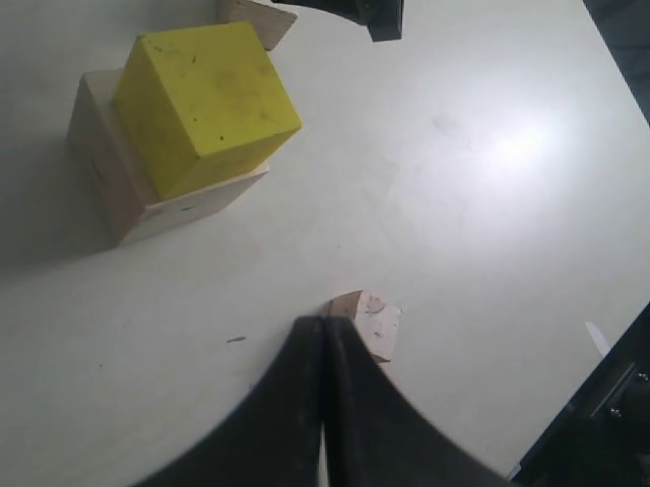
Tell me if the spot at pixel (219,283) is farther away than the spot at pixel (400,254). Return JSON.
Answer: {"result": false}
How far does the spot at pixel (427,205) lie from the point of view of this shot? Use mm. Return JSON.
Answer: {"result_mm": 482}
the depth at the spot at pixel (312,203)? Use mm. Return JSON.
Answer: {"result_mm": 412}
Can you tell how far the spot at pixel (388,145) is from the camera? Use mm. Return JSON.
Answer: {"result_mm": 478}
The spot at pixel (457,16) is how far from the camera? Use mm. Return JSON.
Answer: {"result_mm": 604}
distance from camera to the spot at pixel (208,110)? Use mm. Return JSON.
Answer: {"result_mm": 225}
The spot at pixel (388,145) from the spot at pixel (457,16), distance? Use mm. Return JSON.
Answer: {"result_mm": 235}
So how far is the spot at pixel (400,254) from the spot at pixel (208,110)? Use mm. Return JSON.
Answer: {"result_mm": 263}
